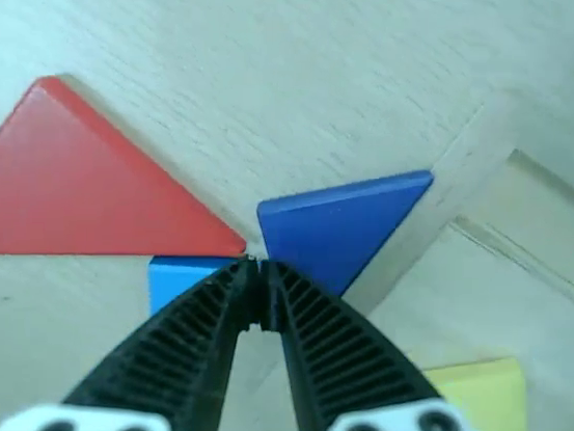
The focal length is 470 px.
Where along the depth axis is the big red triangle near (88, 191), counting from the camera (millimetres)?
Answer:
The camera is 134 mm from the big red triangle near (88, 191).
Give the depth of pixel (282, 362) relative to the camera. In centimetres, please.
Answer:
I'd estimate 16.0 cm.
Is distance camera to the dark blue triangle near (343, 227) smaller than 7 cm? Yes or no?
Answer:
no
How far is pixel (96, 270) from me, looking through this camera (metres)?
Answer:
0.150 m.
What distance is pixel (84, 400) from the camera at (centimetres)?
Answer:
Somewhere near 8.3 cm.
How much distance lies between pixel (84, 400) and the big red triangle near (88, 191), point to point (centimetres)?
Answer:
I get 6.7 cm.
